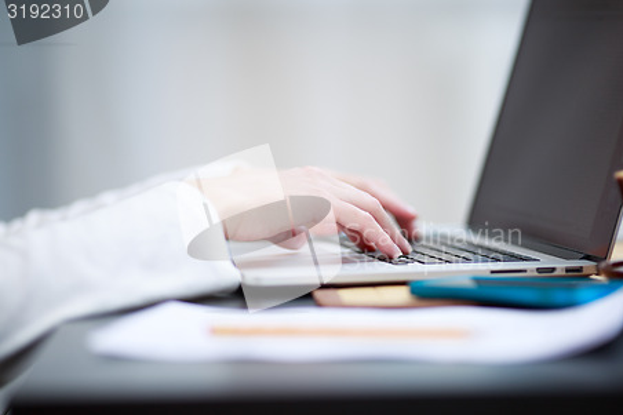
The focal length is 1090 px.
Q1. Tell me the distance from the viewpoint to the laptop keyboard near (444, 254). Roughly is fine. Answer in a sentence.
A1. The laptop keyboard near (444, 254) appears at a camera distance of 33in.

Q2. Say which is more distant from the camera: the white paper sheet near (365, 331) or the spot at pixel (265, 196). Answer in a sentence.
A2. Comparing the spot at pixel (265, 196) and the white paper sheet near (365, 331), the more distant object is the spot at pixel (265, 196).

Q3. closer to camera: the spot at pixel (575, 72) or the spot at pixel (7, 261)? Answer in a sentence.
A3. Weighing the spot at pixel (575, 72) against the spot at pixel (7, 261) for camera distance, the nearer is the spot at pixel (7, 261).

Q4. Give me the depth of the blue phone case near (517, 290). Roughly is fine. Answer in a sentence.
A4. Relative to the camera, the blue phone case near (517, 290) sits at a depth of 25in.

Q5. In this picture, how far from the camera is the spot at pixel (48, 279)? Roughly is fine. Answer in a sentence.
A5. The range from the camera to the spot at pixel (48, 279) is 27in.

